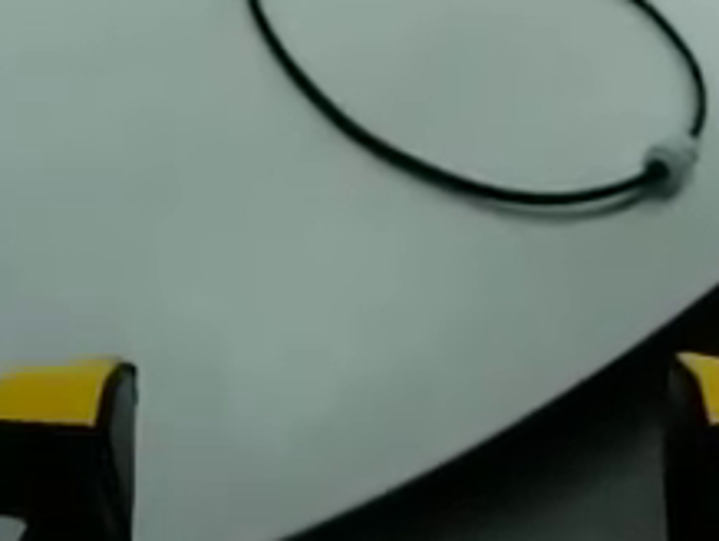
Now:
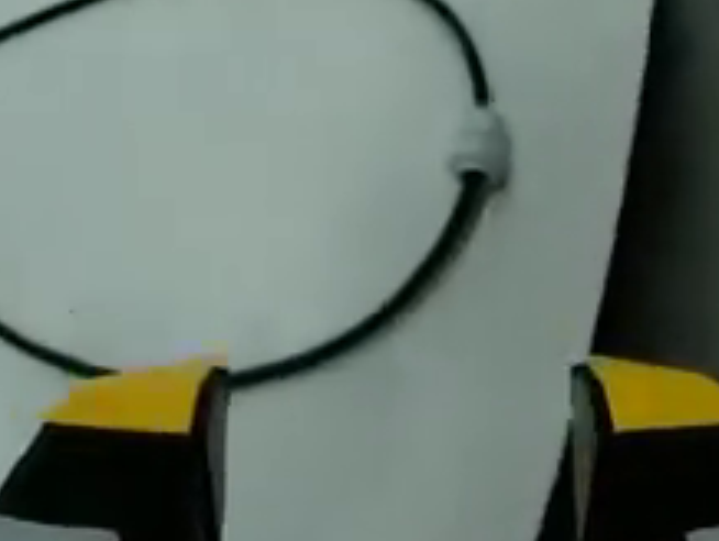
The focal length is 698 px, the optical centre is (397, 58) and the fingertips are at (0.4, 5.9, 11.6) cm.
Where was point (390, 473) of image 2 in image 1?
[475, 291]
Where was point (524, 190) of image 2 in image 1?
[682, 206]
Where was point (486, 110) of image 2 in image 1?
[692, 140]
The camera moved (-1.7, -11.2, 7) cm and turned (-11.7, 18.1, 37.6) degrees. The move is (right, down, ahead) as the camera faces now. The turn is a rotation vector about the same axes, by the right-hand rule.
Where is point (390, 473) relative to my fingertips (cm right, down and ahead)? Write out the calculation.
Match in image 1: (475, 291)
Lens distortion: too large to triangulate
Depth by eye ≈ 21.1 cm
Right of the camera ≈ -0.2 cm
Down from the camera ≈ 14.4 cm
From the fingertips = (right, down, depth) − fingertips = (-0.2, 14.4, 21.1) − (0.4, 5.9, 11.6) = (-0.6, 8.5, 9.5) cm
If I closed now, would that point be between the fingertips? no
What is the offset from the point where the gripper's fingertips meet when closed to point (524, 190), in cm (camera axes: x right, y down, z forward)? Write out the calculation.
Match in image 1: (682, 206)
Lens distortion: significant, but it mostly cancels in the depth
Without the rotation = (682, 206) rotated by (11.7, -18.1, -37.6) degrees = (445, -57)
Disparity in y = -57 − 190 = -247 px
Pixels from centre = -57 − 58 = -115 px
Depth = (focal length × move down − pixels from centre × move ahead) ÷ disparity = (698 × (-11.2) − (-115) × 7) ÷ (-247) = (-7817.6 − (-805)) ÷ (-247) = -7012.6 ÷ (-247) = 28.4 cm
Right of the camera ≈ 5.3 cm
Down from the camera ≈ 5.5 cm
From the fingertips = (right, down, depth) − fingertips = (5.3, 5.5, 28.4) − (0.4, 5.9, 11.6) = (4.9, -0.4, 16.8) cm
If I closed now, would that point be between the fingertips? no
